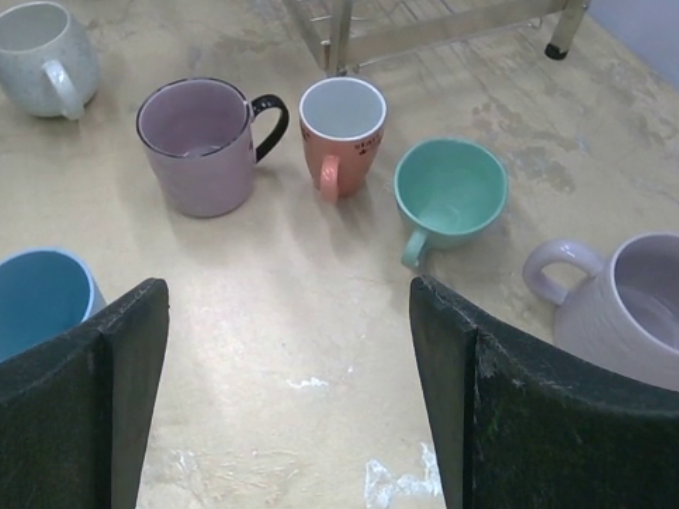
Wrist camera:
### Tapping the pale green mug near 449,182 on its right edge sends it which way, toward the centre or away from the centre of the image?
toward the centre

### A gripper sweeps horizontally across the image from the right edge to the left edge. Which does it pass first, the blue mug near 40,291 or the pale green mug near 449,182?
the pale green mug

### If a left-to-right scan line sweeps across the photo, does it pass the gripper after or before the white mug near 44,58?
after

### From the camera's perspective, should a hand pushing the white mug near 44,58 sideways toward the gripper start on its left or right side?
left

